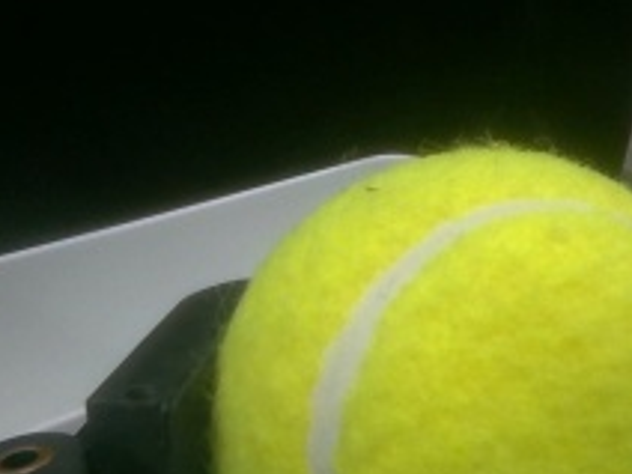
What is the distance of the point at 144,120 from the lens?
1.067 meters

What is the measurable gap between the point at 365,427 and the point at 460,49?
1298 millimetres

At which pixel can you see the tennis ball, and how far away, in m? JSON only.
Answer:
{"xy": [493, 400], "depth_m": 0.057}

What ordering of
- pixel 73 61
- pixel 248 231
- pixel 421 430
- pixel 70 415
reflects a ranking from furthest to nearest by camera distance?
1. pixel 73 61
2. pixel 248 231
3. pixel 70 415
4. pixel 421 430

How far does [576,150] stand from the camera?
54.42 inches

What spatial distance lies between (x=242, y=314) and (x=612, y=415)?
0.041 m

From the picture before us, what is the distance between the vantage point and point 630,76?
4.010 ft

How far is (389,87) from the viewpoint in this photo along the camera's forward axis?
4.075 feet

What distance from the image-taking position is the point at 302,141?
4.011ft

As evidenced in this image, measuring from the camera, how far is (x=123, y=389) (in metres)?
0.075

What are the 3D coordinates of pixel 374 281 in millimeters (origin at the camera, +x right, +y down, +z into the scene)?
(6, 4, 64)

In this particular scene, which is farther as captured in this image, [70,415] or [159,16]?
[159,16]

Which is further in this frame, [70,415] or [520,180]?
[70,415]

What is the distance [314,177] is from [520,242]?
231 millimetres

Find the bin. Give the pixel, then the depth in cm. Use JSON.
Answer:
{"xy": [1, 323], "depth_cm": 25.7}

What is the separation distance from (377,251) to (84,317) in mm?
227

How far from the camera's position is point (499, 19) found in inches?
49.86

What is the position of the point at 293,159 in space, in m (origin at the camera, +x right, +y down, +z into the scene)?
(-0.036, -0.143, 1.236)

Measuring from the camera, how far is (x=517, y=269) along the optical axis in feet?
0.199
